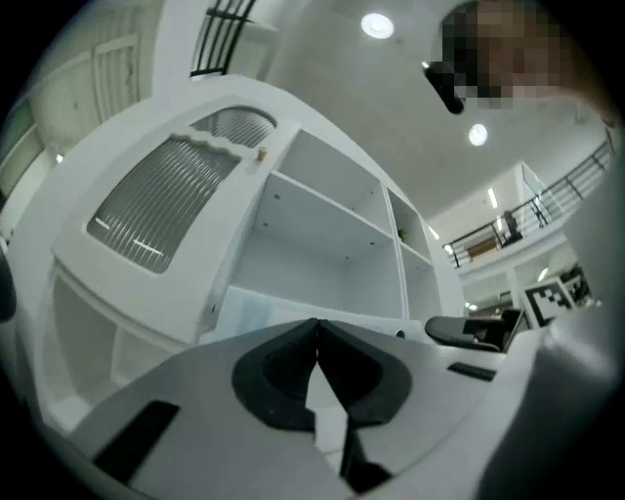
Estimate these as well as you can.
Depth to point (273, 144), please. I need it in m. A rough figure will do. 0.31 meters.
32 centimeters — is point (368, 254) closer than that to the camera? No.
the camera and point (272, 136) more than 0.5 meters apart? No.
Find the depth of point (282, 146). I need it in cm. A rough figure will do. 32 centimeters.
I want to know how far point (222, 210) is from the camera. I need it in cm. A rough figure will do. 19 centimeters.
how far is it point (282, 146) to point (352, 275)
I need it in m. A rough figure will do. 0.47 meters.
